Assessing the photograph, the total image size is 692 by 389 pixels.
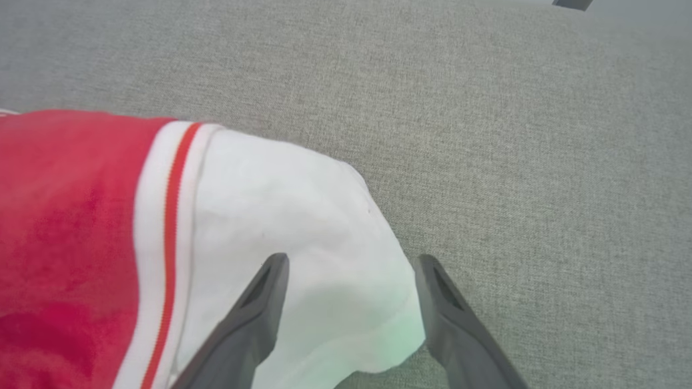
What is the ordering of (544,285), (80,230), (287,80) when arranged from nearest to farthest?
1. (80,230)
2. (544,285)
3. (287,80)

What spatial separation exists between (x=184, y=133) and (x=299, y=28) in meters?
0.136

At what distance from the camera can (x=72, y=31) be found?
0.674 ft

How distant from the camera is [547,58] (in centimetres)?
21.9

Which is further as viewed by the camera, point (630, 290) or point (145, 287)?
point (630, 290)

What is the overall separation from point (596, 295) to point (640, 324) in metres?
0.024

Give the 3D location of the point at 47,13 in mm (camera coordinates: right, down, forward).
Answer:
(-198, -121, 214)

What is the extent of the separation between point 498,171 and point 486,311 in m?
0.074

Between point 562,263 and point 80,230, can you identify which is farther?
point 562,263

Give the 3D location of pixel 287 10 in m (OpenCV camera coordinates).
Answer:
(-0.039, -0.123, 0.224)

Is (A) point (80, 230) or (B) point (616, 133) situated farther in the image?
(B) point (616, 133)

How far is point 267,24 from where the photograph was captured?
0.215 m

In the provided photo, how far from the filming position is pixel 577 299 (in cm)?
15.1

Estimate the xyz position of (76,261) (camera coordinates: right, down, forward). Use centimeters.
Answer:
(-8.7, 2.2, 10.4)

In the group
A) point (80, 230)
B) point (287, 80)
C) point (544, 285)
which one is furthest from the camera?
point (287, 80)

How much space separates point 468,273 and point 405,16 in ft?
0.581

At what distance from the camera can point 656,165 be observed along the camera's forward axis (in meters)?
0.188

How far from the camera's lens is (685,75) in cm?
22.8

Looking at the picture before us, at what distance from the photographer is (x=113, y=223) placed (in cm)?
10.5

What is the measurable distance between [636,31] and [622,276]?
20.5 cm

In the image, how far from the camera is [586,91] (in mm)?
209

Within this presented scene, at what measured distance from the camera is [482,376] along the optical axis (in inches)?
2.60

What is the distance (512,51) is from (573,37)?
0.056 metres
